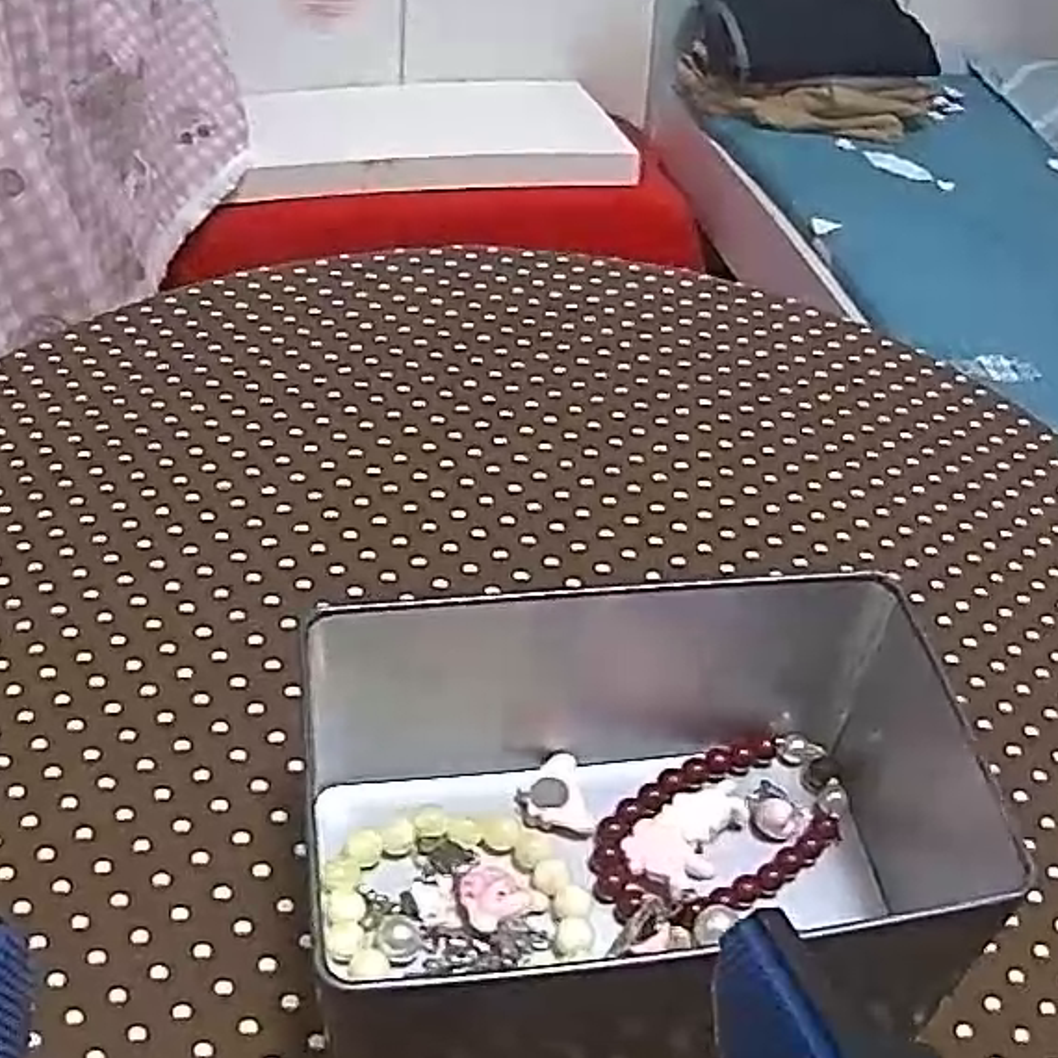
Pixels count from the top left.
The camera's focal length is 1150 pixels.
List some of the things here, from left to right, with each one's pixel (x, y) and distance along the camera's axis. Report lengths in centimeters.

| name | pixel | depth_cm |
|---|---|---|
| white flat box | [487, 134] | 142.6 |
| dark red bead bracelet | [615, 882] | 27.6 |

